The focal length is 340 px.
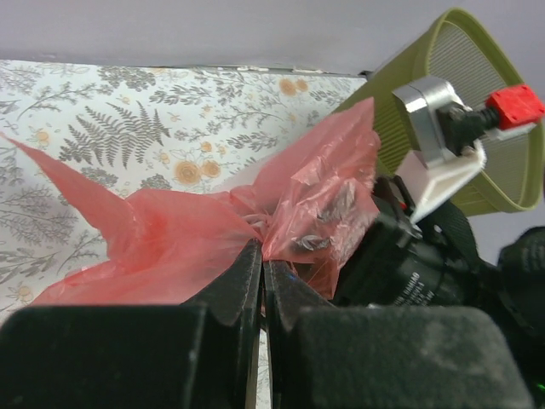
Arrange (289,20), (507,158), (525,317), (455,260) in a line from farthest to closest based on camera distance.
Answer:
(289,20), (507,158), (455,260), (525,317)

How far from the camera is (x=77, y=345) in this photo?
0.031 m

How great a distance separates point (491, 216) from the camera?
26.99 inches

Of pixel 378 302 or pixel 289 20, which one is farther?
pixel 289 20

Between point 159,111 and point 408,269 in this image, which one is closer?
point 408,269

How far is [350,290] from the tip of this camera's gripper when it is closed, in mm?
63

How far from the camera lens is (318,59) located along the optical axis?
2.318ft

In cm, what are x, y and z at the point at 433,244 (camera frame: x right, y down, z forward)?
(10.1, 2.2, 20.0)

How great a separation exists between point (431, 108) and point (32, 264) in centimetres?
43.6

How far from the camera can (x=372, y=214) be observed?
0.506ft

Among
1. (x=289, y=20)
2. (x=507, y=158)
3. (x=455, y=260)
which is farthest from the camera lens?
(x=289, y=20)

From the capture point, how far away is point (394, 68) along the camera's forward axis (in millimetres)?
428

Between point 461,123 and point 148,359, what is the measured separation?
0.174m

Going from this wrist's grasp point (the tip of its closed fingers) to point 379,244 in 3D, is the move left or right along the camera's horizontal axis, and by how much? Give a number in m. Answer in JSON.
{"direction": "right", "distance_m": 0.058}

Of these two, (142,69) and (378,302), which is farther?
(142,69)

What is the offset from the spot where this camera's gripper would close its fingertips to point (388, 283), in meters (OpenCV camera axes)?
(0.070, 0.024, 0.036)

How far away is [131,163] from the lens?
0.475 meters

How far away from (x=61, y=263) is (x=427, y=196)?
16.13 inches

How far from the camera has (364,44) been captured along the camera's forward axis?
711 millimetres

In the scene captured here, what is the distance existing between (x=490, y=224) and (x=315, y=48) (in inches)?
20.14

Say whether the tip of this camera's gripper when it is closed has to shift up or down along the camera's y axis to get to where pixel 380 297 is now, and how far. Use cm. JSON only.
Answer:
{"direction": "down", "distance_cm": 3.3}

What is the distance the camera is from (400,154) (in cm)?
41.4

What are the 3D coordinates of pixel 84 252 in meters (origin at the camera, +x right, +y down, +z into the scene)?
(-0.229, 0.057, 0.419)

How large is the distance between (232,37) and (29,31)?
0.284 meters

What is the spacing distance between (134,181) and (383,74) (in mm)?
374

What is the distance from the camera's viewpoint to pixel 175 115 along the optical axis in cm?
52.8

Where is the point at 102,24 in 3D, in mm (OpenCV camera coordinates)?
(-216, -243, 438)
